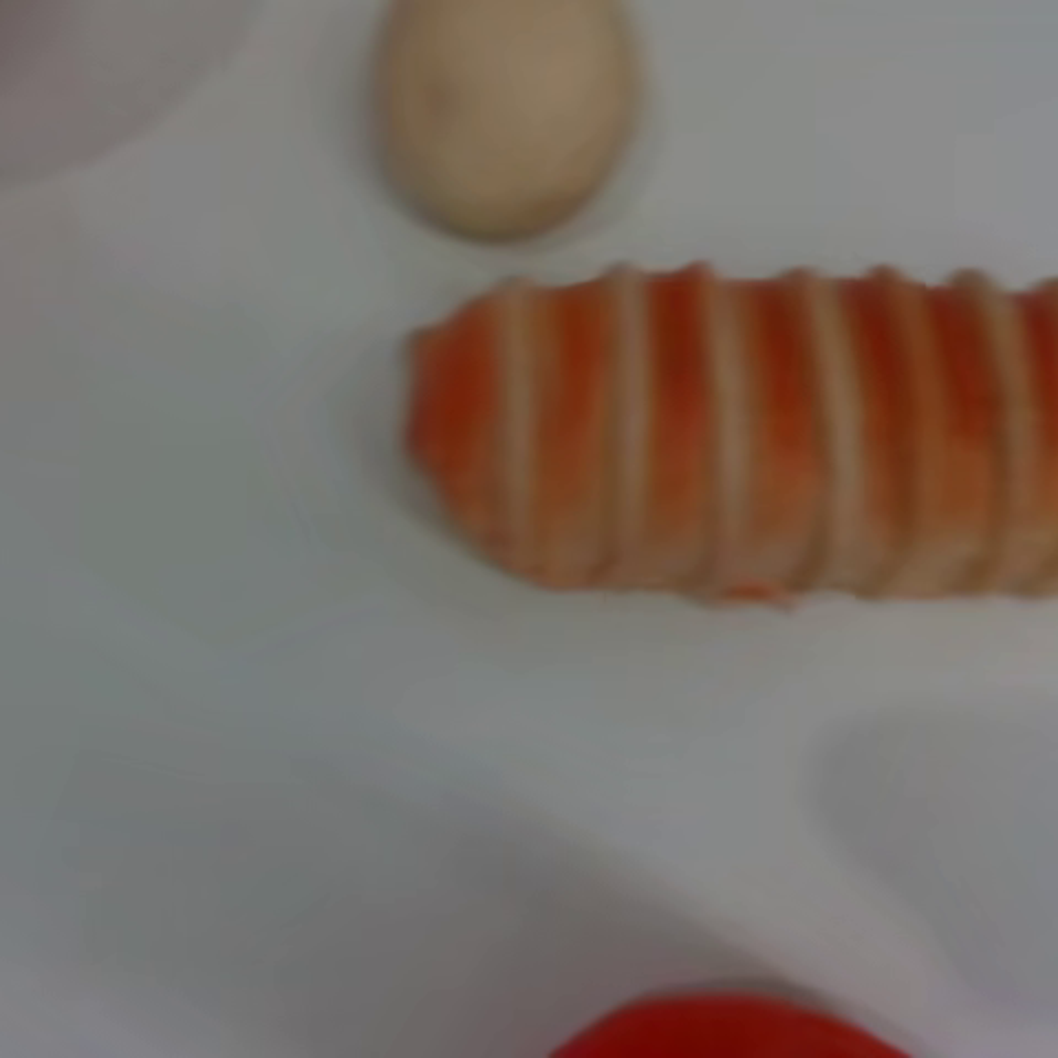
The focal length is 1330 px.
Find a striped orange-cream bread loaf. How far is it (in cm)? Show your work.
Position in the image: (697, 430)
Edges: (737, 281), (737, 596)
Size in the image = 596 - 281 = 315 px
Real size ~ 5.9 cm
Depth = focal length * real size / size in the image = 1330 * 5.9 / 315 = 24.9 cm
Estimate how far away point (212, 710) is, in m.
0.267
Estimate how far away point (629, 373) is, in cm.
23.8
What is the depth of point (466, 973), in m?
0.248
